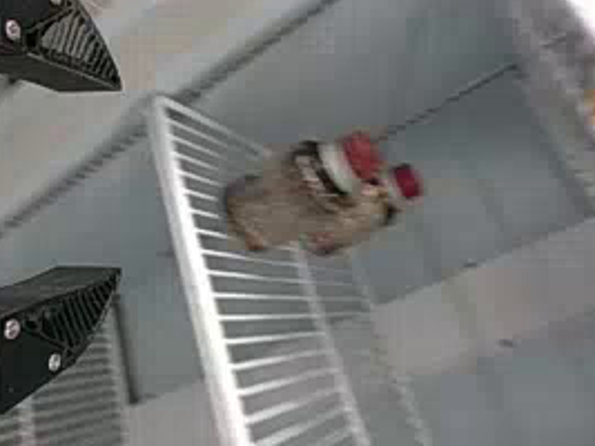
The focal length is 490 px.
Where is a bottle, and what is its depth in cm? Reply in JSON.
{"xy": [279, 199], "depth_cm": 36.9}
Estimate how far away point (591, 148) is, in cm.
42.2
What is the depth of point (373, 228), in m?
0.484
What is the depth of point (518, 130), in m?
0.569
